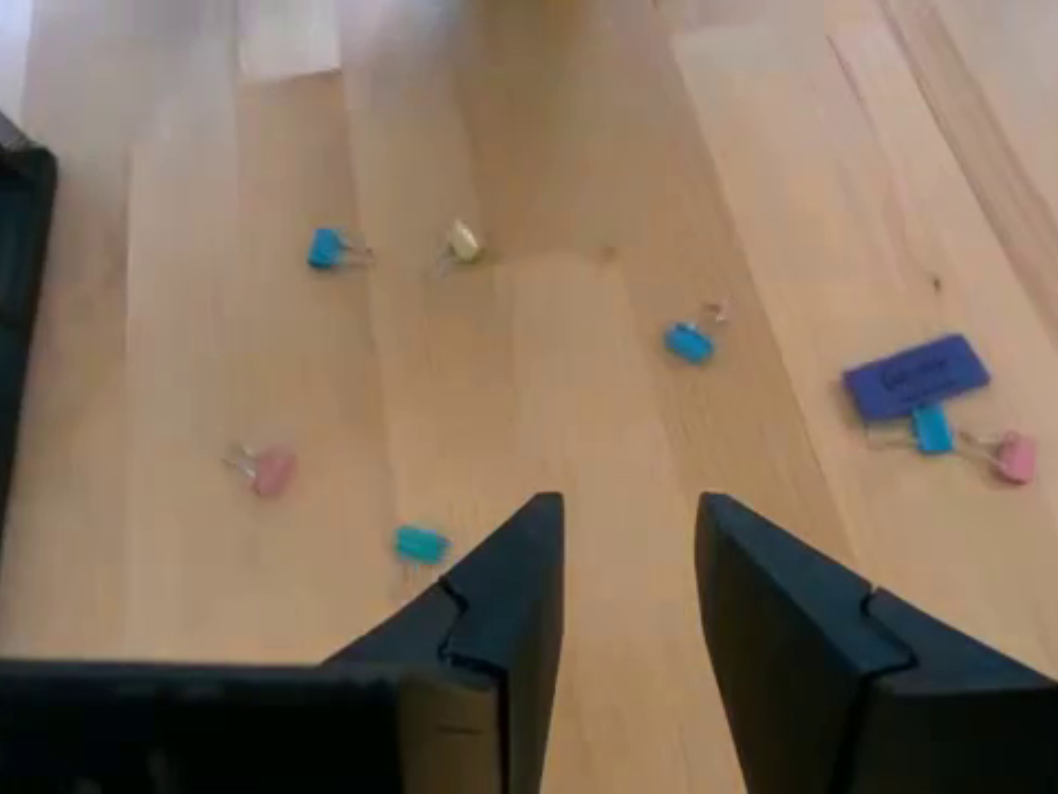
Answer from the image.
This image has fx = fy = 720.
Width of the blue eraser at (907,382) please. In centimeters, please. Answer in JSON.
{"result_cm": 1.9}
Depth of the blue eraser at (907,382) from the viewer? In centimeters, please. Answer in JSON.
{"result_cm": 24.1}
